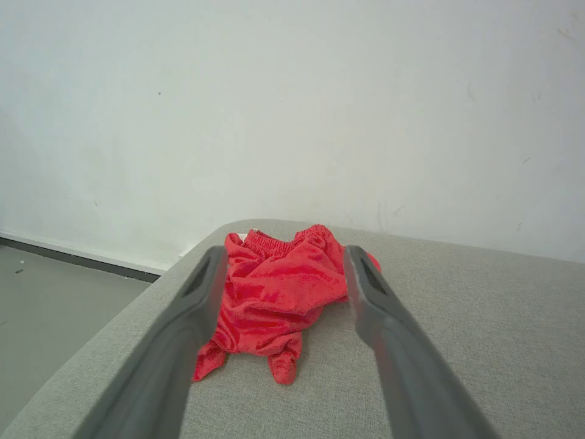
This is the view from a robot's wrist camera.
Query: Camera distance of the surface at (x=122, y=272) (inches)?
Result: Estimated at 40.7 in.
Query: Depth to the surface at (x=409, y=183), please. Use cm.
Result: The camera is 59.7 cm from the surface at (x=409, y=183).
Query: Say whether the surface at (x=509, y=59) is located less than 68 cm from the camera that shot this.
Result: Yep.
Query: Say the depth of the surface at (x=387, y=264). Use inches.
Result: It's roughly 16.0 in from the lens.
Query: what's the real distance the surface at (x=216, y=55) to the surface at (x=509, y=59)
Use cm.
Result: 52.1 cm or so.
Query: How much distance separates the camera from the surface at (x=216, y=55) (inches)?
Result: Roughly 23.3 in from the viewpoint.
